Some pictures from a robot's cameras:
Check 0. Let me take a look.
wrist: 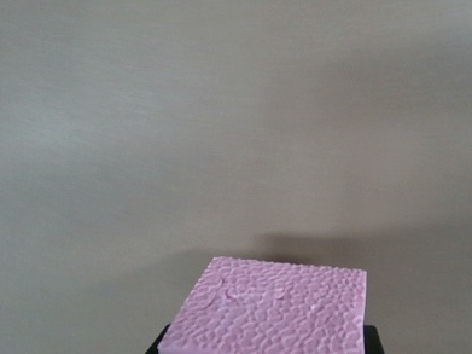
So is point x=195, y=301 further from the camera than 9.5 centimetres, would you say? Yes
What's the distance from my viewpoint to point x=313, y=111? Roughly 19.9 centimetres
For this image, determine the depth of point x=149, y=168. Roughly 21.7 centimetres
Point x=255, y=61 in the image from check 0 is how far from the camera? Roughly 20.0 centimetres
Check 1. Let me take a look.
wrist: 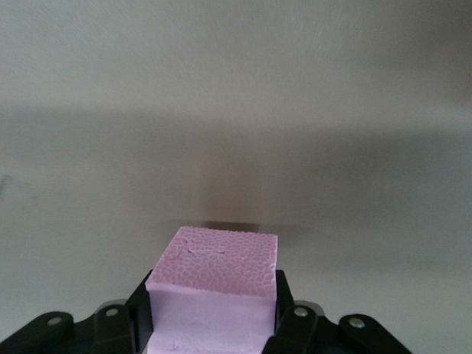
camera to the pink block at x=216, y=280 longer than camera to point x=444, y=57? No
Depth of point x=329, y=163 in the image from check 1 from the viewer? Roughly 19.2 centimetres
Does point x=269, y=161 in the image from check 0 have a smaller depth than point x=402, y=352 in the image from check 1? No
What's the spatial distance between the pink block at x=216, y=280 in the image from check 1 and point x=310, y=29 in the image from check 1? Roughly 14.2 centimetres
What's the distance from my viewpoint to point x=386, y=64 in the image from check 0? Roughly 19.0 centimetres
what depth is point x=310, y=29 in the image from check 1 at Roughly 16.6 centimetres
